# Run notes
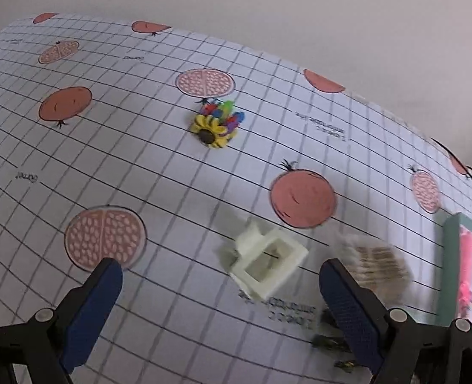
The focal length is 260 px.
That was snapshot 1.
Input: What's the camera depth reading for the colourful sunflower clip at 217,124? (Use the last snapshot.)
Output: The depth is 23.8 cm.
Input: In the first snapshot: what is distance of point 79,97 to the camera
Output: It's 25.4 cm away.
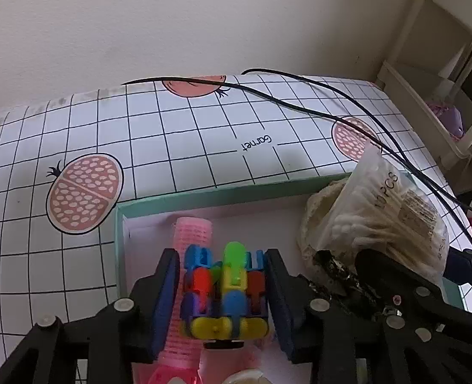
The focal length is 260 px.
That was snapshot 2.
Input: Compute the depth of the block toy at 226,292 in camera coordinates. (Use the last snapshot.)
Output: The camera is 9.3 cm from the block toy at 226,292.
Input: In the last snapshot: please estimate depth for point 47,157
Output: Around 19.7 cm.
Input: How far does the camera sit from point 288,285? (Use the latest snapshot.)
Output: About 8.9 cm from the camera.
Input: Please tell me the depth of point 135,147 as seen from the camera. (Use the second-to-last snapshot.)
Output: The camera is 23.3 cm from point 135,147.
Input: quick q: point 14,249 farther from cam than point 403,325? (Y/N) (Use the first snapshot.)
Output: Y
